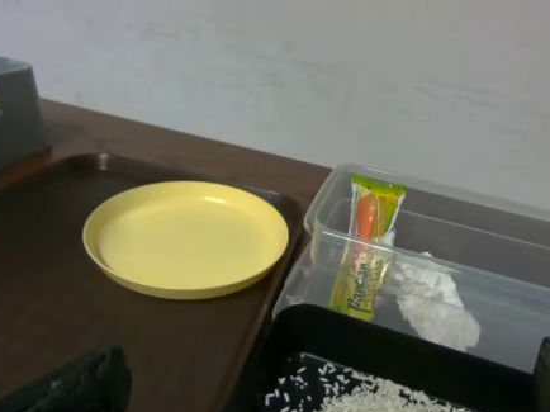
Operator: Am I, at my fingertips, closer than 60 centimetres to the white tissue near (446, 325)? Reply YES or NO.
Robot: YES
Operator: What lateral offset separates the snack wrapper near (379, 195) from the gripper's fingertips? I need it in centimetres. A rough figure will do. Say it as you would aloud.
Robot: right by five centimetres
Operator: With respect to the gripper, is the plate near (184, 238) located on the left or on the right?
Robot: left
Operator: how far till the fingertips are even with the plate near (184, 238)
I need it in centimetres. A rough figure will do. Say it as you would aloud.
Robot: twenty-nine centimetres
